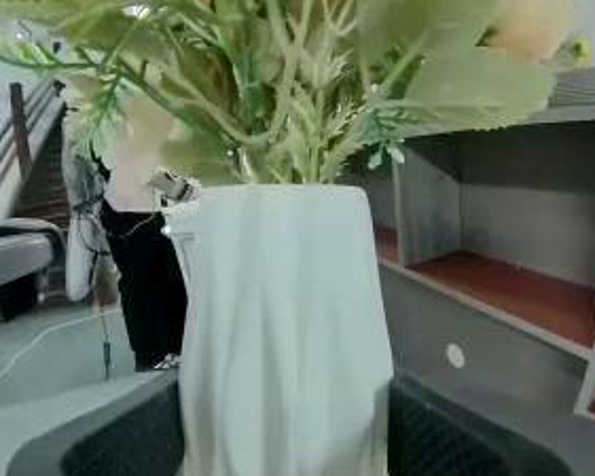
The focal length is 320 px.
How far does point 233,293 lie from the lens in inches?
2.97

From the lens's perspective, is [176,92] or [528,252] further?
[528,252]

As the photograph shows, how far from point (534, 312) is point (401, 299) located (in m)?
0.408

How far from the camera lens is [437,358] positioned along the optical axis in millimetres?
626

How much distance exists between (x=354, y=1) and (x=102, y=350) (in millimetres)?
2087

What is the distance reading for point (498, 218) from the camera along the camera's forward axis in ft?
1.371

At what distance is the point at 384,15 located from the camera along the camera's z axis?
68 millimetres

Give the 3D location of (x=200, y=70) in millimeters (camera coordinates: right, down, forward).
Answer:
(-27, -46, 79)

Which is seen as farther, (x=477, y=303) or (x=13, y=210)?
(x=13, y=210)

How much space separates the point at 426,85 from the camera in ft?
0.252

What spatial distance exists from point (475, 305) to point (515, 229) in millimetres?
133

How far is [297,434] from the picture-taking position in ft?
0.242

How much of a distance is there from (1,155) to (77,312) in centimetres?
227.6

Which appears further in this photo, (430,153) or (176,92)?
(430,153)

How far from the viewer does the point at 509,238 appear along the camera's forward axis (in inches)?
16.01

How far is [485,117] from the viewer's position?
0.078 metres

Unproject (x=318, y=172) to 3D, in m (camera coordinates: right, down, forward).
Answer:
(0.006, -0.019, 0.089)

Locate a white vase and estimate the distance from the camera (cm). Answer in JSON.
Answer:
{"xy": [276, 413], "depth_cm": 7.4}
